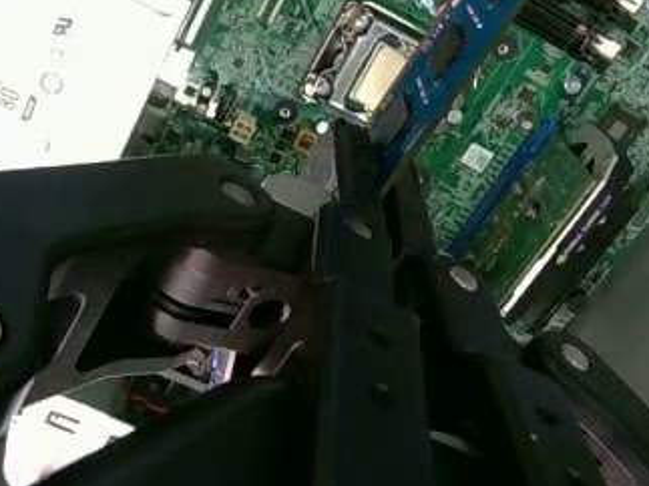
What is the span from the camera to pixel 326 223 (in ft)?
0.395

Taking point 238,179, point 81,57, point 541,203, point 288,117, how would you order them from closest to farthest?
1. point 238,179
2. point 81,57
3. point 541,203
4. point 288,117

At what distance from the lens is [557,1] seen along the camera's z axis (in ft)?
1.166

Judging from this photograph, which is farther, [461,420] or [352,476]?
[461,420]

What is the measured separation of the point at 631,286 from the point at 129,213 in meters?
0.361

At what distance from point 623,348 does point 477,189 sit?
0.106 meters

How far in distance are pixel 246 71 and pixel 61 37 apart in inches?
6.17

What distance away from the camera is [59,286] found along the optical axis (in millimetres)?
88

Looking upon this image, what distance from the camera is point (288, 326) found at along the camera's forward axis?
10.5 cm

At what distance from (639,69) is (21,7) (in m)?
0.280

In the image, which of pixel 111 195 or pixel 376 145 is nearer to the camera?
pixel 111 195

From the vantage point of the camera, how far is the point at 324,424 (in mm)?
77

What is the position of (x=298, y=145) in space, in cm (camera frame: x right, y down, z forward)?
(-1.3, -4.7, 38.3)

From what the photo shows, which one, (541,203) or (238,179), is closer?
(238,179)

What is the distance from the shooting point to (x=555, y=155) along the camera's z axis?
1.182ft

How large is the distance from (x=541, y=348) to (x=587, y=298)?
1.083 ft

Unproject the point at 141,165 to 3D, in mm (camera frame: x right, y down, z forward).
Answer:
(-25, -11, 108)

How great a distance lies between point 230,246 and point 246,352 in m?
0.016

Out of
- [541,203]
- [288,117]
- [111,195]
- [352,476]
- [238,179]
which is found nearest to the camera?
[352,476]

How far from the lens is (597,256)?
0.415m

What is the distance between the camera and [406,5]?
358 mm

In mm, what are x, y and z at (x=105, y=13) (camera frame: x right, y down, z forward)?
(-61, -64, 218)

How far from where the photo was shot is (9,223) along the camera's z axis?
0.085 m
